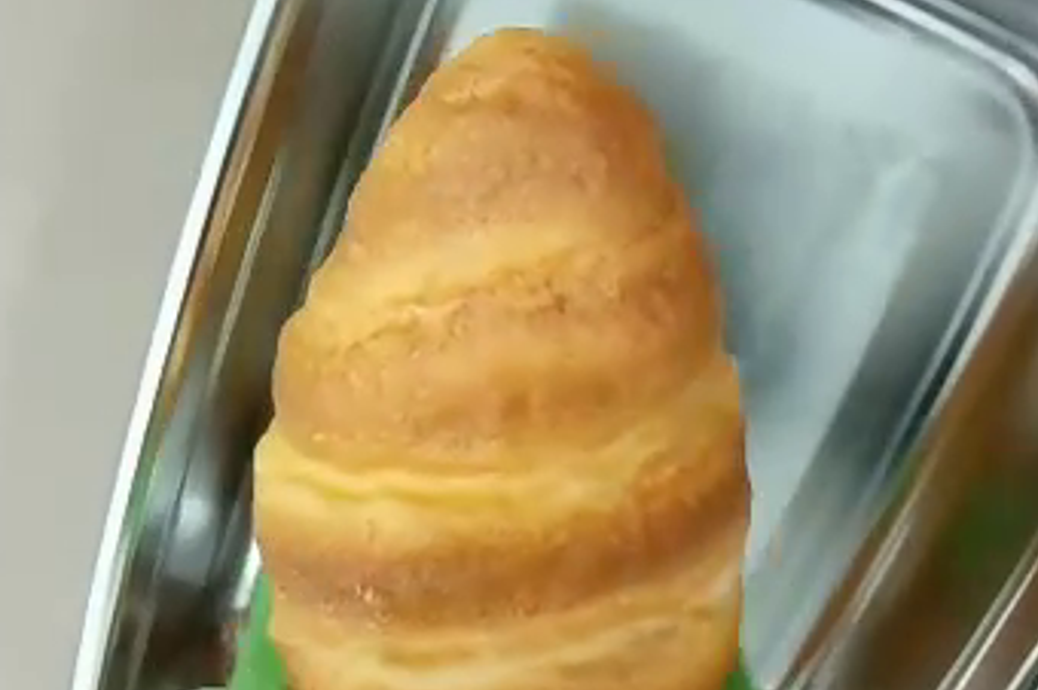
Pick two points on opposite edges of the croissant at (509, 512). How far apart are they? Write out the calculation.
Physical span ≈ 5.2 cm
Edge pixels: (254, 512), (746, 512)
Apparent span = 746 - 254 = 492 px
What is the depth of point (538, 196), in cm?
10.4
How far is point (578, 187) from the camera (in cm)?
10.4
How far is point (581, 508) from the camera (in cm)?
10.2
